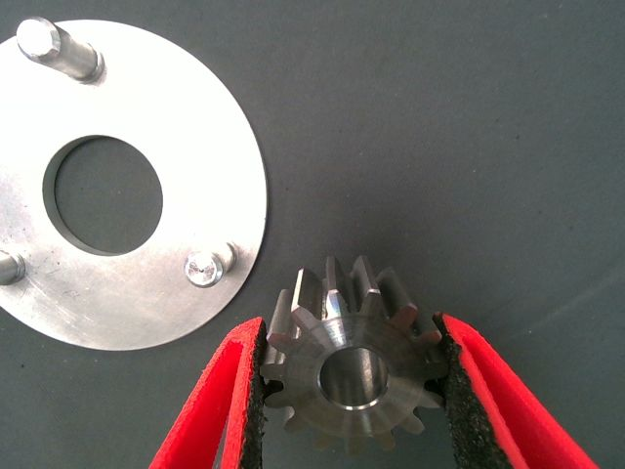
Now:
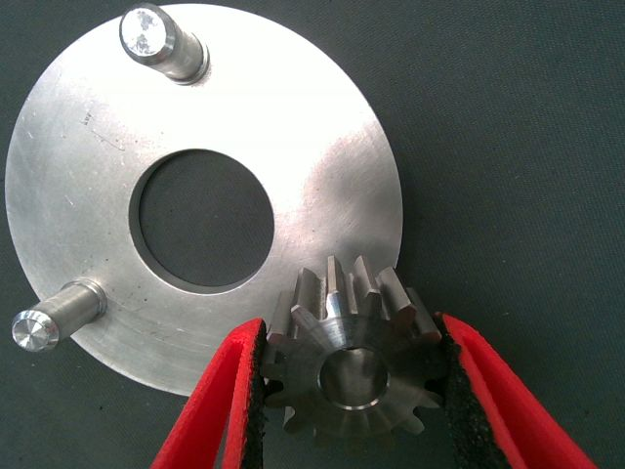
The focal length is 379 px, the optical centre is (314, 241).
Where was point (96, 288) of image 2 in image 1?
[15, 254]
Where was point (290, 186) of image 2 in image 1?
[174, 164]
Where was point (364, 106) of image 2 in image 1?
[230, 99]
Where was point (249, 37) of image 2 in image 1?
[135, 46]
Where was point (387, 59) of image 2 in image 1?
[250, 62]
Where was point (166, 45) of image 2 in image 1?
[53, 48]
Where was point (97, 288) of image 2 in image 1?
[16, 254]
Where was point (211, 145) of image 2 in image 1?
[109, 131]
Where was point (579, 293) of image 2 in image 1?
[427, 253]
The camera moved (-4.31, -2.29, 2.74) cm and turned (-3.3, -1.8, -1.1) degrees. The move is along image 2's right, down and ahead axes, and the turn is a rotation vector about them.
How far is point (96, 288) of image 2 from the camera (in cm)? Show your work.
Match in image 1: (15, 254)
Lens distortion: small
With the camera's turn undone = (15, 254) rotated by (3.3, 1.8, 1.1) degrees = (34, 227)
Disparity in x = 34 - 96 = -62 px
Pixels from centre = 34 - 314 = -280 px
Depth = (focal length × move right - pixels from centre × move ahead) / disparity = (379 × (-4.31) - (-280) × 2.74) / (-62) = (-1633.49 - (-767.2)) / (-62) = -866.29 / (-62) = 14.0 cm
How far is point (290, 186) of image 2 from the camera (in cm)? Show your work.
Match in image 1: (174, 164)
Lens distortion: small
With the camera's turn undone = (174, 164) rotated by (3.3, 1.8, 1.1) degrees = (187, 139)
Disparity in x = 187 - 290 = -103 px
Pixels from centre = 187 - 314 = -127 px
Depth = (focal length × move right - pixels from centre × move ahead) / disparity = (379 × (-4.31) - (-127) × 2.74) / (-103) = (-1633.49 - (-347.98)) / (-103) = -1285.51 / (-103) = 12.5 cm
